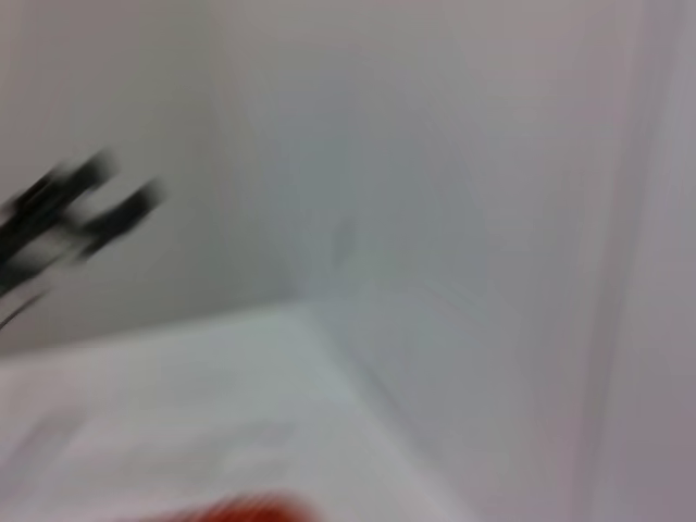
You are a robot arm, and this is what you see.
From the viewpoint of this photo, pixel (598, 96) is 313 mm away.
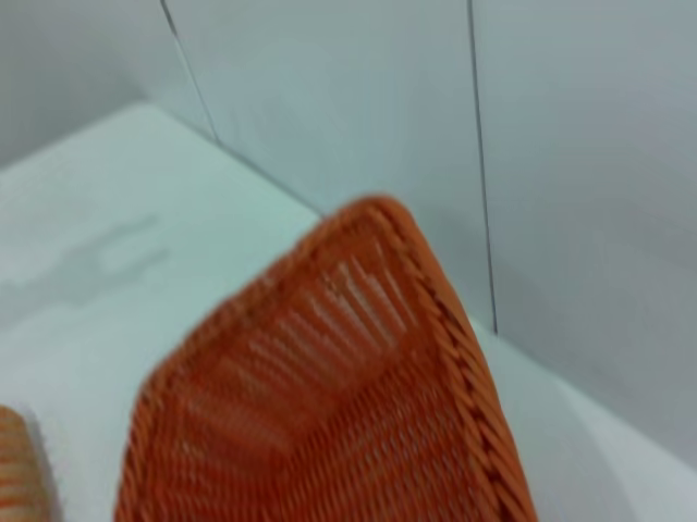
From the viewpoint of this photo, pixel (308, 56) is 442 mm away.
